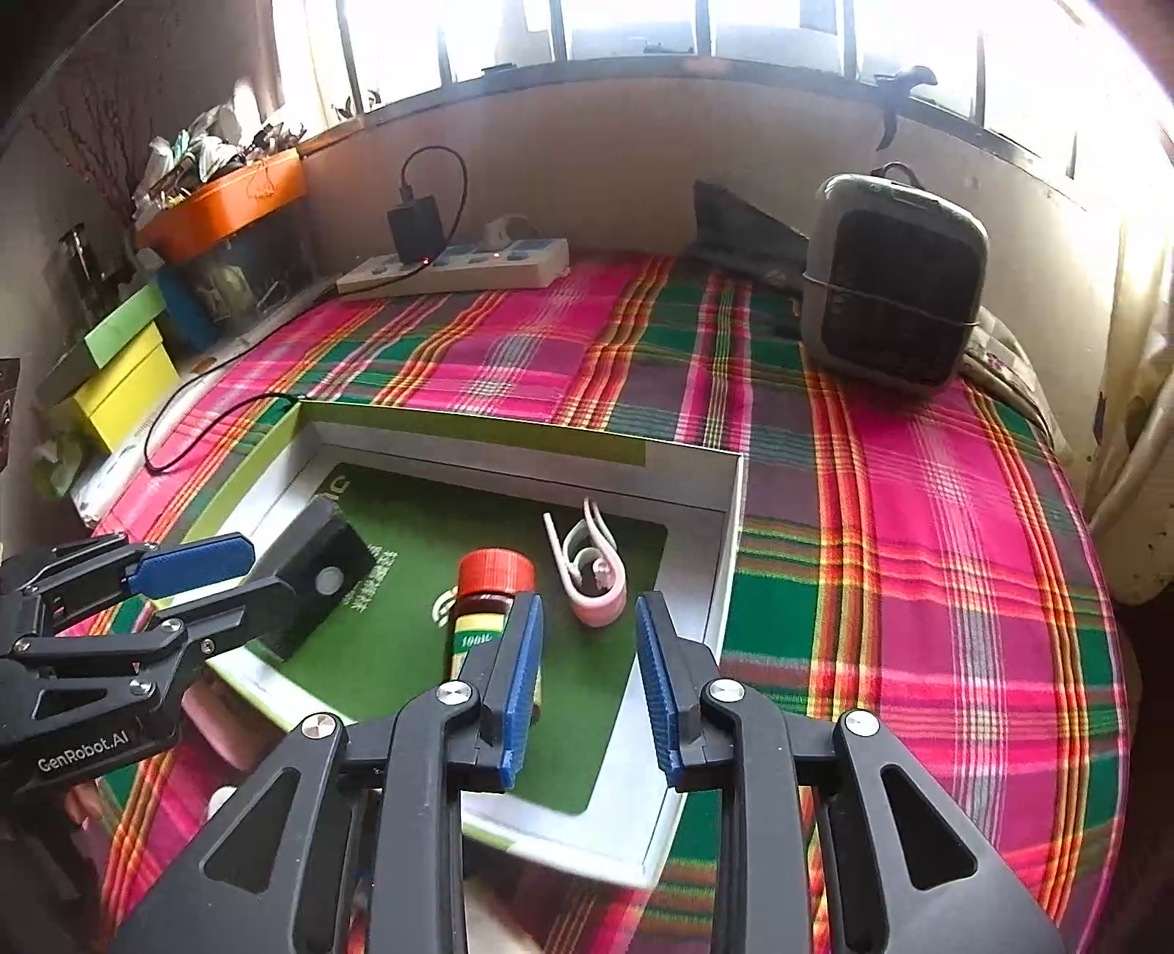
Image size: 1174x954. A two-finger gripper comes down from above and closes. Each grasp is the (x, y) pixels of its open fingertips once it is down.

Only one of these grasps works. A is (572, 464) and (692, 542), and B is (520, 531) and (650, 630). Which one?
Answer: B

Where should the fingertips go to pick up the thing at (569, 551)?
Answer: [[533, 588], [641, 558]]

